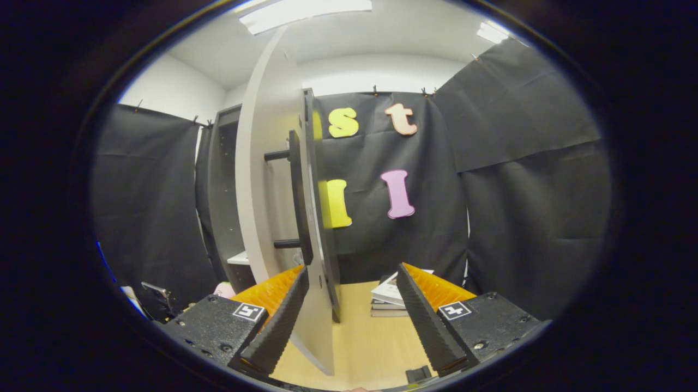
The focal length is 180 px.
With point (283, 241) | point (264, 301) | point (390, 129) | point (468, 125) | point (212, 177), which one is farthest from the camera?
point (390, 129)

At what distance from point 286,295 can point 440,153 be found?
3.655 feet

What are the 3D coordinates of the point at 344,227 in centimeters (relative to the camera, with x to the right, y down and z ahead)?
(-3.6, 18.3, 100.2)

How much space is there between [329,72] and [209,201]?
1.454 m

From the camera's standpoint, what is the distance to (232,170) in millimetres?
590

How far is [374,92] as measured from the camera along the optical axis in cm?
103.8

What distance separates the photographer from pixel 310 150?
479mm

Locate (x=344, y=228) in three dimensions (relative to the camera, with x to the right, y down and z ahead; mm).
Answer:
(-36, 190, 1002)

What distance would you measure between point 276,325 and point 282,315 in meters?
0.010

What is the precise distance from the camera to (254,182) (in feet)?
0.431

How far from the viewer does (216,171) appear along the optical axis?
1.604 feet

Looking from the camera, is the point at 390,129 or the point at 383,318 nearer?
the point at 383,318

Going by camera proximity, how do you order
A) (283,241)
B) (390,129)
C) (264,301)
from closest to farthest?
(264,301)
(283,241)
(390,129)

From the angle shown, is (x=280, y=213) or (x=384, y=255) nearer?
(x=280, y=213)

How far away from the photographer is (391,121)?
100.4 centimetres

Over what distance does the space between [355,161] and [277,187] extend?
88.1cm

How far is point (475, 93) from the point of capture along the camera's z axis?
58.1 centimetres

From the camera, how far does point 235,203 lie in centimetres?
59.7

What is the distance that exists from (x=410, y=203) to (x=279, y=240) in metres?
0.909

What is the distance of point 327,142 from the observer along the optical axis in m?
1.025

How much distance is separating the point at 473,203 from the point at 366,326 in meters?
0.918

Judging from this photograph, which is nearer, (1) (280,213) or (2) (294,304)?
(2) (294,304)

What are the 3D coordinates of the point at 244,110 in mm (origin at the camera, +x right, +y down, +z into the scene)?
(-98, -95, 119)
